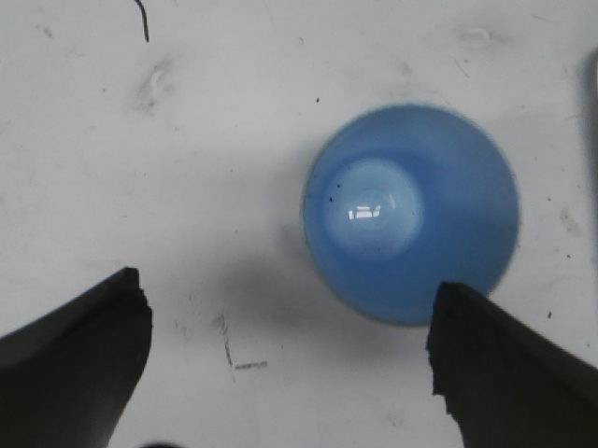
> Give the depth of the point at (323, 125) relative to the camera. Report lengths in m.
Around 0.241 m
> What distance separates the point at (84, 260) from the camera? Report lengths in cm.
Around 23.7 cm
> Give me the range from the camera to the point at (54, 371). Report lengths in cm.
Around 7.9 cm
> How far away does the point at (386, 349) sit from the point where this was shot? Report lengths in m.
Around 0.238 m
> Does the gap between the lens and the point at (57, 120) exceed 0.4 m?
Nope
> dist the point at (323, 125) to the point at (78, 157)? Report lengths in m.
Around 0.128 m
